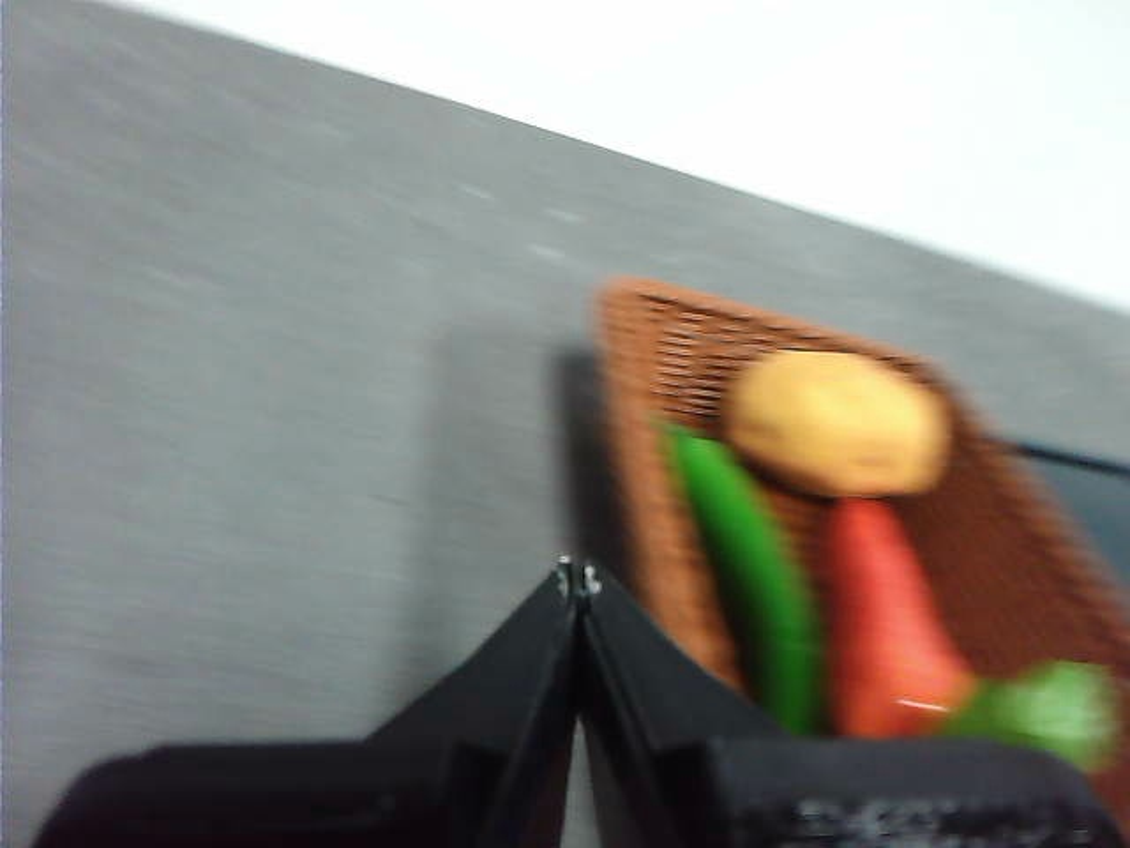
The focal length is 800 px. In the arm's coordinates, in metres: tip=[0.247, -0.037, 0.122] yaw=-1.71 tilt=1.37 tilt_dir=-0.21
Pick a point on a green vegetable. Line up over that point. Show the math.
Green vegetable: at (767, 596)
Where the gripper would land: below the image
Gap right in the image ≈ 0.096 m
Gap up in the image ≈ 0.100 m
Image right, in the arm's axes = (cos(yaw), sin(yaw)) = (cos(-1.71), sin(-1.71)) = (-0.139, -0.990)
Image up, in the arm's axes = (-sin(yaw), cos(yaw)) = (0.990, -0.139)
Move = gap right * image right + gap up * image up = 0.096 * (-0.139, -0.990) + 0.100 * (0.990, -0.139) = (0.086, -0.109) m
Goal = tip + move = (0.247, -0.037) + (0.086, -0.109) = (0.333, -0.146) m
Distance to move = sqrt(0.086^2 + (-0.109)^2) = 0.139 m
Lined up to begin with (within 0.02 m)? 0.139 >= 0.02, so no
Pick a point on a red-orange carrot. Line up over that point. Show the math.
Red-orange carrot: at (901, 675)
Where the gripper would land: below the image
Gap right in the image ≈ 0.131 m
Gap up in the image ≈ 0.071 m
Image right, in the arm's axes = (cos(yaw), sin(yaw)) = (cos(-1.71), sin(-1.71)) = (-0.139, -0.990)
Image up, in the arm's axes = (-sin(yaw), cos(yaw)) = (0.990, -0.139)
Move = gap right * image right + gap up * image up = 0.131 * (-0.139, -0.990) + 0.071 * (0.990, -0.139) = (0.052, -0.140) m
Goal = tip + move = (0.247, -0.037) + (0.052, -0.140) = (0.299, -0.177) m
Distance to move = sqrt(0.052^2 + (-0.140)^2) = 0.149 m
Lined up to begin with (within 0.02 m)? 0.149 >= 0.02, so no
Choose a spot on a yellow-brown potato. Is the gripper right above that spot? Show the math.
Yellow-brown potato: at (844, 428)
Where the gripper would land: below the image
Gap right in the image ≈ 0.136 m
Gap up in the image ≈ 0.186 m
Image right, in the arm's axes = (cos(yaw), sin(yaw)) = (cos(-1.71), sin(-1.71)) = (-0.139, -0.990)
Image up, in the arm's axes = (-sin(yaw), cos(yaw)) = (0.990, -0.139)
Move = gap right * image right + gap up * image up = 0.136 * (-0.139, -0.990) + 0.186 * (0.990, -0.139) = (0.165, -0.160) m
Goal = tip + move = (0.247, -0.037) + (0.165, -0.160) = (0.412, -0.197) m
Distance to move = sqrt(0.165^2 + (-0.160)^2) = 0.230 m
Lined up (within 0.02 m)? 0.230 >= 0.02, so no
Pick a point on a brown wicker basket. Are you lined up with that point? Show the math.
Brown wicker basket: at (1026, 596)
Where the gripper would land: below the image
Gap right in the image ≈ 0.212 m
Gap up in the image ≈ 0.133 m
Image right, in the arm's axes = (cos(yaw), sin(yaw)) = (cos(-1.71), sin(-1.71)) = (-0.139, -0.990)
Image up, in the arm's axes = (-sin(yaw), cos(yaw)) = (0.990, -0.139)
Move = gap right * image right + gap up * image up = 0.212 * (-0.139, -0.990) + 0.133 * (0.990, -0.139) = (0.102, -0.228) m
Goal = tip + move = (0.247, -0.037) + (0.102, -0.228) = (0.349, -0.265) m
Distance to move = sqrt(0.102^2 + (-0.228)^2) = 0.250 m
Lined up (within 0.02 m)? 0.250 >= 0.02, so no
